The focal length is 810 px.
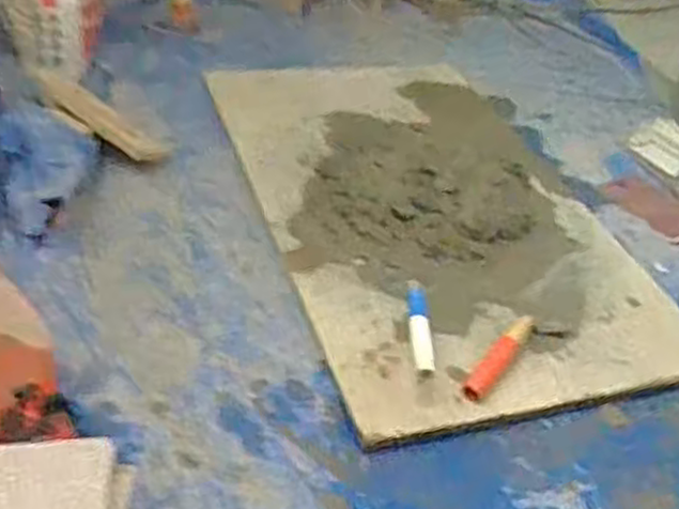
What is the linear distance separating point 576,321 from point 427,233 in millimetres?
289

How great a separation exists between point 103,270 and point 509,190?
0.72 metres

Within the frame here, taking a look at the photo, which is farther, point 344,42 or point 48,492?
point 344,42

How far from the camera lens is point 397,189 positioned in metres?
1.41

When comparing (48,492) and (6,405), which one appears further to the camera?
(6,405)

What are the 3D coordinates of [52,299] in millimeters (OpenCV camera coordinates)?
(-421, 66, 1208)

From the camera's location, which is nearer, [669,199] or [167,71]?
[669,199]

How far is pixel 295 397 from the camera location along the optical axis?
1.16 m

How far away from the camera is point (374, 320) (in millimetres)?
1258

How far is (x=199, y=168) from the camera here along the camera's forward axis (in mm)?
1534

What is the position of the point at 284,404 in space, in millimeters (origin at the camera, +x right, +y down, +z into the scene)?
(-76, 211, 1149)

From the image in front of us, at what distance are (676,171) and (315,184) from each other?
30.00 inches

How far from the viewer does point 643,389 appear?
123.3 centimetres

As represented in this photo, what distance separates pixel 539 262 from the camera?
1427 millimetres

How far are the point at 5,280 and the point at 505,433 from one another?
75.8 cm

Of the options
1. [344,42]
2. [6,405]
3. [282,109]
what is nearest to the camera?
[6,405]

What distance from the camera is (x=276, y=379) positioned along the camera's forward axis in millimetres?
1190

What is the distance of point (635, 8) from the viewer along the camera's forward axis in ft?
7.53

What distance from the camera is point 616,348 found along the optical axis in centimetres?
128.9

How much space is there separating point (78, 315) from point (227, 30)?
98.1cm

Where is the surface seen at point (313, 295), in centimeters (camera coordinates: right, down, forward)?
(-4.1, 6.6, 131.5)

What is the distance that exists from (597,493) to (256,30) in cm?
133.2

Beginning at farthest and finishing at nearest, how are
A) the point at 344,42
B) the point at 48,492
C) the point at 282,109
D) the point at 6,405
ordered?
the point at 344,42
the point at 282,109
the point at 6,405
the point at 48,492
